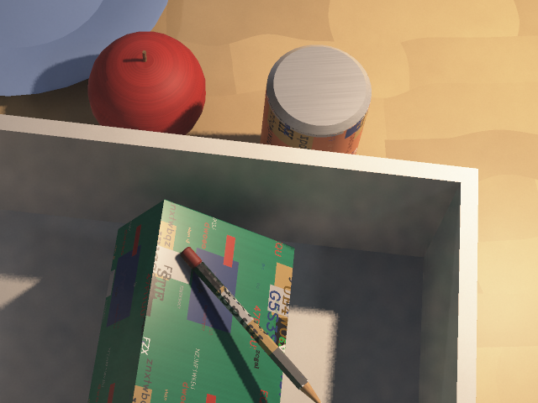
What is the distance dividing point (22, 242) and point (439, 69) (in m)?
0.339

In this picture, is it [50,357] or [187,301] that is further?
[50,357]

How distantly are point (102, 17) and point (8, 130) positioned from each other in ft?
0.666

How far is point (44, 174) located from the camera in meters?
0.681

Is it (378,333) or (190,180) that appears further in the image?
(378,333)

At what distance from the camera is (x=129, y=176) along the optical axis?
672 mm

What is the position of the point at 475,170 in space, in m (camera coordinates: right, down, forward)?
(0.125, -0.019, 0.640)

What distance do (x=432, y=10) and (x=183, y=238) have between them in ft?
1.058

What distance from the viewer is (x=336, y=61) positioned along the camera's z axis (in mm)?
666

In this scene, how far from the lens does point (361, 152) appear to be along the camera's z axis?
0.778 m

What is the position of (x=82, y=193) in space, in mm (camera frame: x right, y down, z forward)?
(-123, -5, 701)

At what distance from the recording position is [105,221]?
0.738 metres

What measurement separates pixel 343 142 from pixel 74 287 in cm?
20.9

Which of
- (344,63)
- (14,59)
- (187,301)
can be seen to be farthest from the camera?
(14,59)

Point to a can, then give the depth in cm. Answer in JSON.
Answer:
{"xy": [316, 101], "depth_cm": 65.2}

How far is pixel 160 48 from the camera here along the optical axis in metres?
0.719

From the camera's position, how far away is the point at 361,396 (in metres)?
0.695

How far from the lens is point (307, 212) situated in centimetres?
69.5
